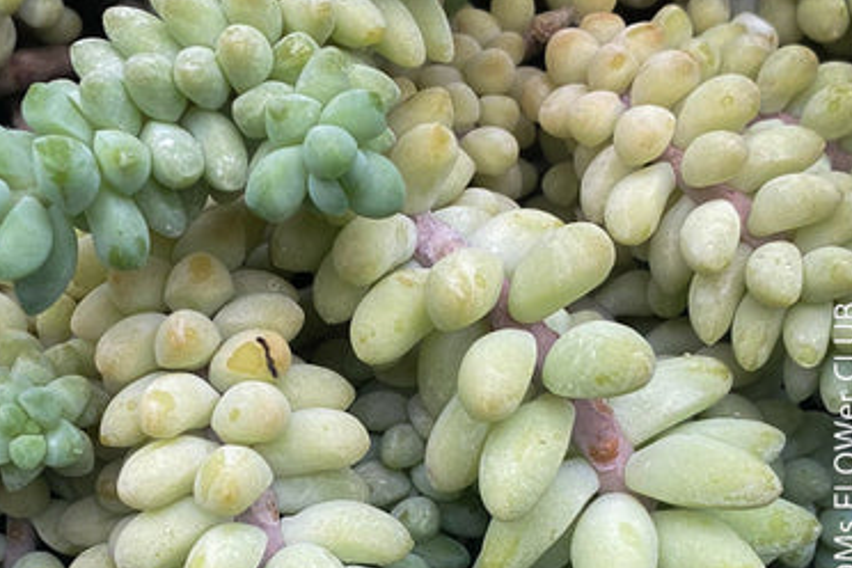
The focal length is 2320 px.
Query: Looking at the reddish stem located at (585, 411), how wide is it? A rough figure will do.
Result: I'd say 6 mm.
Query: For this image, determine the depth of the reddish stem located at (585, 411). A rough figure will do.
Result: 369 mm or so.
